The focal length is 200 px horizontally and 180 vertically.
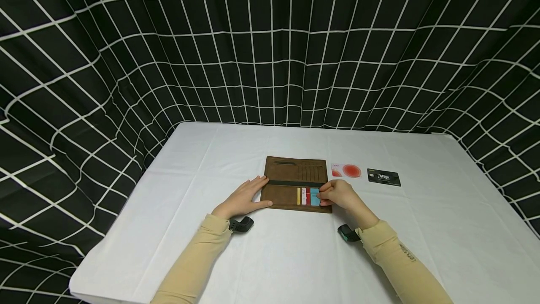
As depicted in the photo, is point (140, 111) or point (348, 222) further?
point (140, 111)

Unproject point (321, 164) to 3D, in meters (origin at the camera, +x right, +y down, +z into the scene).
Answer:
(0.169, 0.042, 0.608)

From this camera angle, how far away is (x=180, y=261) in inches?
15.27

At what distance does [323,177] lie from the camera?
0.567 meters

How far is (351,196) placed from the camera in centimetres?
43.7

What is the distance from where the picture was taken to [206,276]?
1.315ft

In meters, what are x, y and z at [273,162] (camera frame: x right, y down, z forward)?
(0.025, 0.036, 0.621)

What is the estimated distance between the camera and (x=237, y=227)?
0.456 metres

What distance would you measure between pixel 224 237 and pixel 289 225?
0.156 metres

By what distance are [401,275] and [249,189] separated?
13.77 inches

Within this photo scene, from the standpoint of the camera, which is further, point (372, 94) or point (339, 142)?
point (339, 142)

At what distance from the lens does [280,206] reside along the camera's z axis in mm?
520

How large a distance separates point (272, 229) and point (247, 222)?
6.4 cm

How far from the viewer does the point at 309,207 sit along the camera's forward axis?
1.683ft

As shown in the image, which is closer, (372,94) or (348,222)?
(348,222)

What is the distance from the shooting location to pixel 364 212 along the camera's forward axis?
405 millimetres

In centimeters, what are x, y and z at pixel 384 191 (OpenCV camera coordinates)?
(32.5, 11.9, 54.7)

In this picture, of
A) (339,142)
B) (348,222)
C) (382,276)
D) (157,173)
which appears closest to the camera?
(382,276)

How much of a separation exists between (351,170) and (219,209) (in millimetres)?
396

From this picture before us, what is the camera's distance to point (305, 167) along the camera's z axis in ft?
1.961

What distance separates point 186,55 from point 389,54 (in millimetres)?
548

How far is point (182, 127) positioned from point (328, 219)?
61.2cm

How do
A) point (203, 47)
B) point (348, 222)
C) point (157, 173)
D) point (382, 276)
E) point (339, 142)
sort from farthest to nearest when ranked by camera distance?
point (339, 142) → point (157, 173) → point (203, 47) → point (348, 222) → point (382, 276)
